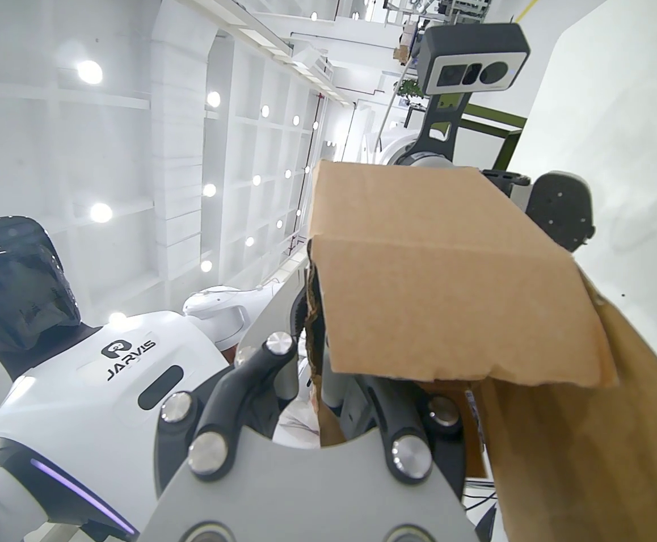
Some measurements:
Is it the case that point (x=573, y=190) lies farther from the camera than point (x=272, y=37)? Write 1 for yes and 0 for no. Answer: 0
From the camera, how far is point (x=300, y=284)? (in feet) Reply in plain English. Answer: Point (x=300, y=284) sits about 0.4 feet away.
Give me the range from the camera to point (x=154, y=91). (in feet) Reply in plain English. Answer: It's roughly 11.2 feet from the lens.
In the actual world, point (x=154, y=91) is how far from point (x=135, y=171)? (in feet) Reply in plain English. Answer: Around 3.6 feet.
